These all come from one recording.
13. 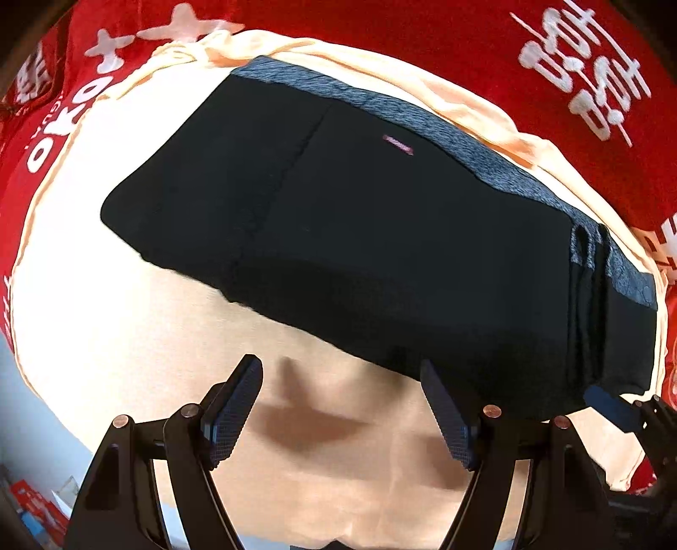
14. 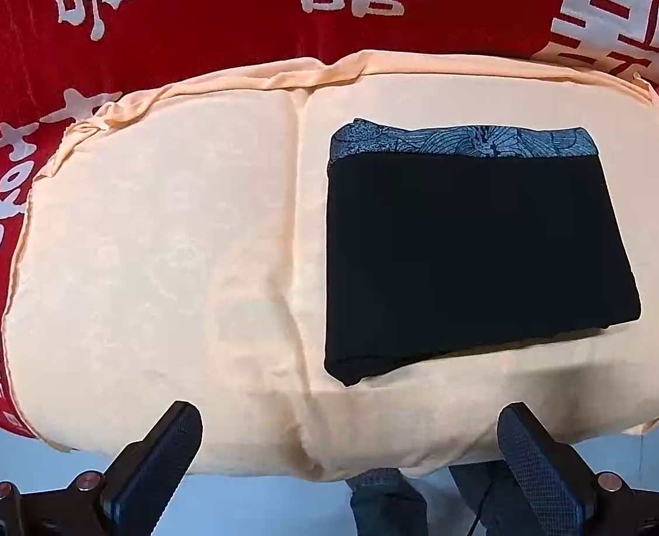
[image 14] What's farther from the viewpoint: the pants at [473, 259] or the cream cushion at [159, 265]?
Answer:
It would be the cream cushion.
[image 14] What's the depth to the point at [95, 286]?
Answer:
It's 36.5cm away.
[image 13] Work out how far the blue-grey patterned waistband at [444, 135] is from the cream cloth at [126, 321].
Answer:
It comes to 31.2cm.
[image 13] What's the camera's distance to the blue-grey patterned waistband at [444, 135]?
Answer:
Estimated at 19.5cm.
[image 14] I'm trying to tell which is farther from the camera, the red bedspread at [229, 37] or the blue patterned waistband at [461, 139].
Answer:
The red bedspread is farther.
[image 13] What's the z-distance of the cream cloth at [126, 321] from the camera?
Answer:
Close to 15.4cm.
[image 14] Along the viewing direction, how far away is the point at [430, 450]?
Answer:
The point at [430, 450] sits about 30.2cm away.
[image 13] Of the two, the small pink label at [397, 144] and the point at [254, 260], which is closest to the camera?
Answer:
The point at [254, 260] is in front.
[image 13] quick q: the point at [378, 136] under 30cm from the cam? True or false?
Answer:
True
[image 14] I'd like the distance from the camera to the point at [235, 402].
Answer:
Approximately 31.3cm.
